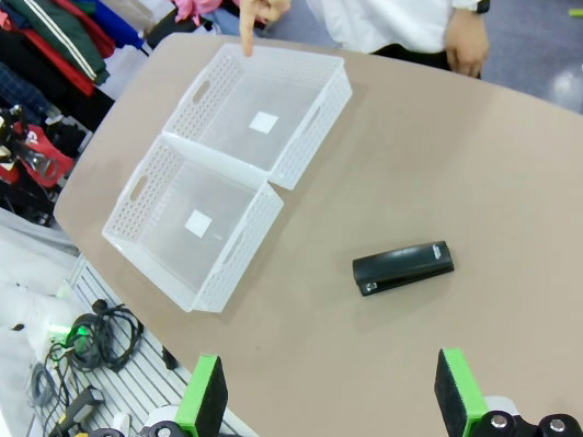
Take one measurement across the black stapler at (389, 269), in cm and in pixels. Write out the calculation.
Real span ≈ 11.2 cm
Opposite edges: (356, 279), (448, 252)
Span in the image = √((448 − 356)² + (279 − 252)²) = 96 px
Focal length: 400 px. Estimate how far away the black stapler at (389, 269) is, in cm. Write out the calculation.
Depth = focal length × real span / span in the image = 400 × 11.2 / 96 = 46.7 cm
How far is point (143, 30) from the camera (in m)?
2.754
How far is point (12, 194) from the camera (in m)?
1.968
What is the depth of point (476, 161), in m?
0.495
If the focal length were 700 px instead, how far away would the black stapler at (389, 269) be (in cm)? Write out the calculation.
Depth = focal length × real span / span in the image = 700 × 11.2 / 96 = 81.7 cm
